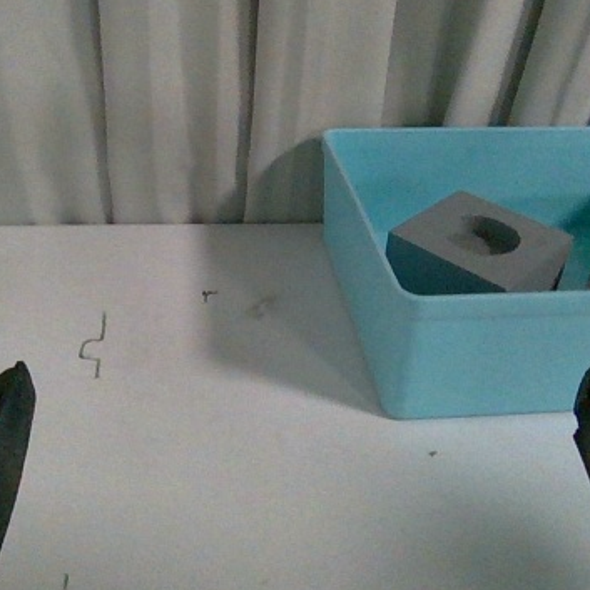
(1) How much space is there between your fingertips and the box seen at (532, 343) in millimeters? Answer in a sentence.
Solution: The straight-line distance between the gripper tips and the box seen at (532, 343) is 329 millimeters.
(2) How far left or right should I steer the arm to line up with the round-recess cube seen at (480, 243) in millimeters? Answer in a sentence.
Solution: Lining my fingers up with the round-recess cube seen at (480, 243) takes a sideways move of 165 millimeters to the right.
(3) Robot self-check: advance 200 millimeters in gripper direction; still short of the round-recess cube seen at (480, 243)? Reply YES or NO.
Solution: YES
